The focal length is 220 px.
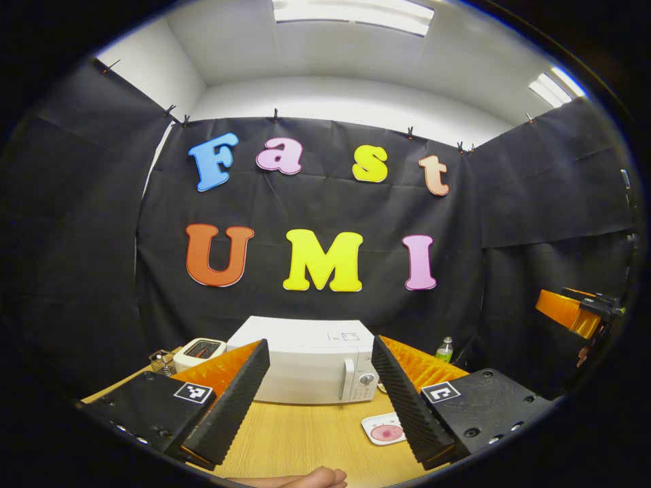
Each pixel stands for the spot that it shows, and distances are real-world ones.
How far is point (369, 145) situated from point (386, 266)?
688 mm

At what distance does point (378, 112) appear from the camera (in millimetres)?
1166

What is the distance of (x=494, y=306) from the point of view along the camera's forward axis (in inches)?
30.94

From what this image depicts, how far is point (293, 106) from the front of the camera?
1.044m

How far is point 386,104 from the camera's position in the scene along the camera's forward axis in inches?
47.21

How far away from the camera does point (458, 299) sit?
0.906 metres

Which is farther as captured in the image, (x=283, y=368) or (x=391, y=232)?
(x=391, y=232)

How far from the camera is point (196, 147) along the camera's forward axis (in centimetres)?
84.2

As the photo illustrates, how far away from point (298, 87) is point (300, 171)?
3.012 feet

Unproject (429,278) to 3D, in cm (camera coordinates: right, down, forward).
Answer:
(48.4, 18.2, 91.4)

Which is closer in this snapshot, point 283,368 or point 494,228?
point 283,368

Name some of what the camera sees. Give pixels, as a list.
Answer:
- tabletop (298, 440)

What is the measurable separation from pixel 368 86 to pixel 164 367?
7.166 feet

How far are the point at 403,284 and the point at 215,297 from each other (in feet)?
2.672

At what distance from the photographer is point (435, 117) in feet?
4.101

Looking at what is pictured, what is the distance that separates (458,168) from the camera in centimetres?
101.4

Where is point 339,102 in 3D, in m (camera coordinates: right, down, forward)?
(0.093, -1.070, 1.147)

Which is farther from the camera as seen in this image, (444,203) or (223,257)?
(444,203)
